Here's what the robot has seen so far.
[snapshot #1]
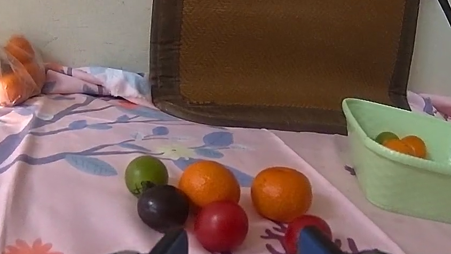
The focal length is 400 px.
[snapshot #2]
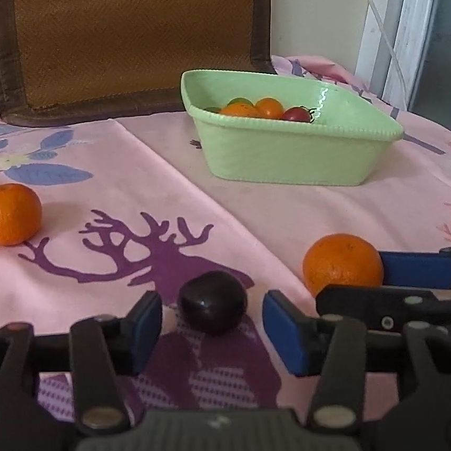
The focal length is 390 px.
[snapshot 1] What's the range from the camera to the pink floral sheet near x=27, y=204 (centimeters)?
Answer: Looks like 21 cm.
